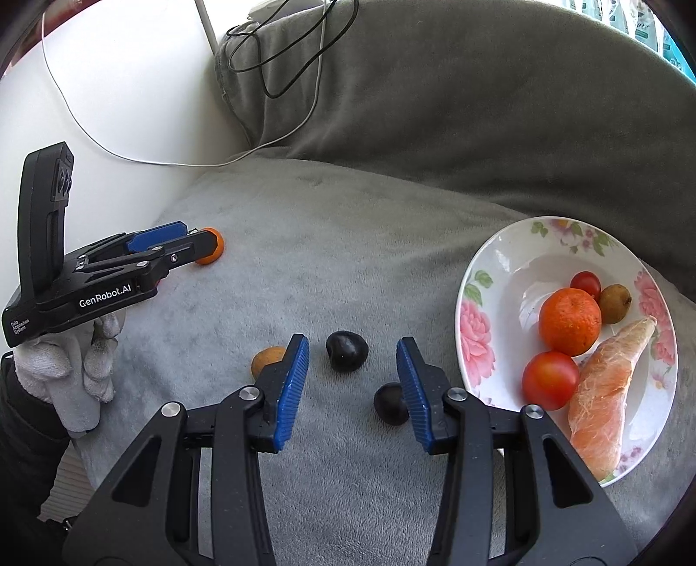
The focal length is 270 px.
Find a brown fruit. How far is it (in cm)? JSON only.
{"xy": [272, 354], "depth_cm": 14.6}
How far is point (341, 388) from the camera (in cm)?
14.5
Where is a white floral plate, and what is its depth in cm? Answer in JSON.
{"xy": [533, 258], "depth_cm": 15.1}
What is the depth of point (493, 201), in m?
0.231
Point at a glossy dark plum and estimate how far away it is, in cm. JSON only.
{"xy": [346, 348], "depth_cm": 14.3}
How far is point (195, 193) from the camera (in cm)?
33.1
